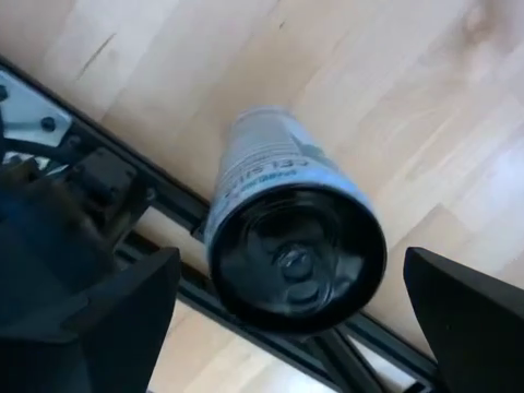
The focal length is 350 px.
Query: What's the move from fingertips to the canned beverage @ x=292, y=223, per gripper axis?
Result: 0.0 cm to the right, 1.4 cm up, 0.3 cm back
